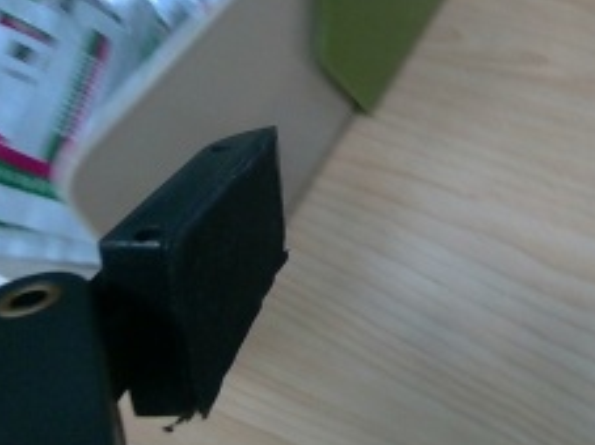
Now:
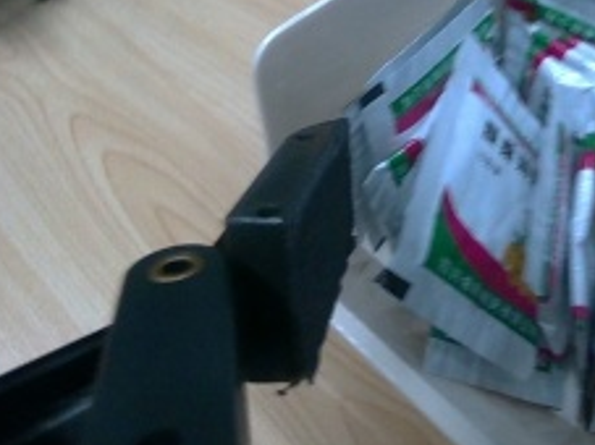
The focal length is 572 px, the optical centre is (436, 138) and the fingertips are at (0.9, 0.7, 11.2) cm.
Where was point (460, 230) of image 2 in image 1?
out of view
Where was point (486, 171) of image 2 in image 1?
[16, 82]
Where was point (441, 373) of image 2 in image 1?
[3, 254]
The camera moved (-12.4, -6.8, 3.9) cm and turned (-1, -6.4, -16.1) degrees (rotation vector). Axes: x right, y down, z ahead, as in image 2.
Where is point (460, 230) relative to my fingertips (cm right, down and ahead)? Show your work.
Same point in image 1: out of view, so can't triangulate
Depth by eye ≈ 15.3 cm
Right of the camera = (x − centre x) × depth / focal length = (460 − 436) × 15.3 / 572 = 0.6 cm
Down from the camera = (y − centre y) × depth / focal length = (230 − 138) × 15.3 / 572 = 2.5 cm
From the fingertips = (right, down, depth) − fingertips = (0.6, 2.5, 15.3) − (0.9, 0.7, 11.2) = (-0.3, 1.8, 4.1) cm
Between the fingers? no
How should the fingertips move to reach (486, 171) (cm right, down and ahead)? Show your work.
Same point in image 1: (16, 82)
Lens distortion: small
With the camera's turn undone = (16, 82) rotated by (1, 6.4, 16.1) degrees = (136, -22)
Disparity in x = 136 − 486 = -350 px
Pixels from centre = 136 − 436 = -300 px
Depth = (focal length × move right − pixels from centre × move ahead) / disparity = (572 × (-12.4) − (-300) × 3.9) / (-350) = (-7092.8 − (-1170)) / (-350) = -5922.8 / (-350) = 16.9 cm
Right of the camera = (x − centre x) × depth / focal length = (486 − 436) × 16.9 / 572 = 1.5 cm
Down from the camera = (y − centre y) × depth / focal length = (171 − 138) × 16.9 / 572 = 1.0 cm
From the fingertips = (right, down, depth) − fingertips = (1.5, 1.0, 16.9) − (0.9, 0.7, 11.2) = (0.6, 0.3, 5.7) cm
Between the fingers? no
